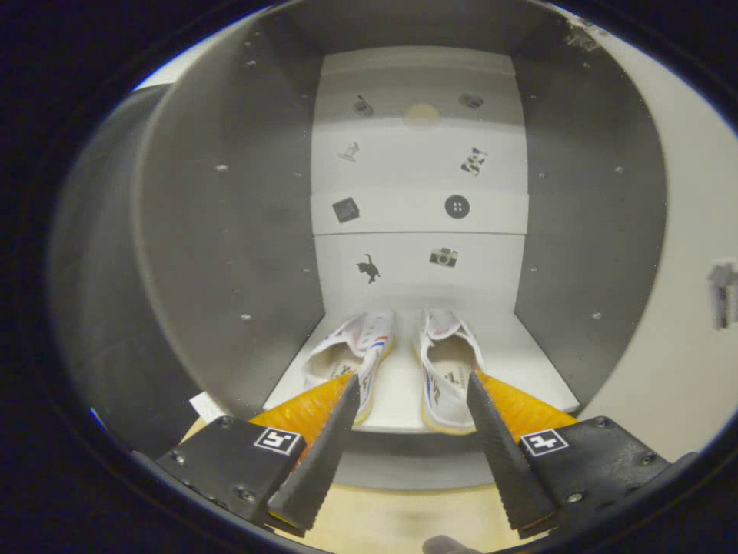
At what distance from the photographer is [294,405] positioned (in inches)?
4.34

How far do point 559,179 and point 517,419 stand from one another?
1.054 ft

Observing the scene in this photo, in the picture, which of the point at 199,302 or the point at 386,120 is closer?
the point at 199,302

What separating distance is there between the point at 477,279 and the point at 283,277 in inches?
11.95

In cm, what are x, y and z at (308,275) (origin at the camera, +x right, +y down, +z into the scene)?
(-9.7, -0.4, 39.0)

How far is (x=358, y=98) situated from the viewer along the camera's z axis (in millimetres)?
315

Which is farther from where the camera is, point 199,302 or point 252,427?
point 199,302

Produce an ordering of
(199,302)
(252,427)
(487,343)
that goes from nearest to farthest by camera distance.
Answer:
1. (252,427)
2. (199,302)
3. (487,343)

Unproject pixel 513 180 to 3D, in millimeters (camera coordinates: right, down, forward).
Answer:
(225, -183, 321)

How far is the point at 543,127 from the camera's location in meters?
0.225

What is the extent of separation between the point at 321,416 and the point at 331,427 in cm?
1.1

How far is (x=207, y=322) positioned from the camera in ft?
0.583

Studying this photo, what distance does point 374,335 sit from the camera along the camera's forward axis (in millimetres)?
318

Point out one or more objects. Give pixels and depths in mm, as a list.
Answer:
- open shoe cabinet [219,231]: 194 mm

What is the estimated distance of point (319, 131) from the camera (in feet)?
1.129

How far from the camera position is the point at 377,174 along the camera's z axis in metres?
0.360

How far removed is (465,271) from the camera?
0.387 metres

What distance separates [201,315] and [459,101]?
0.481 m
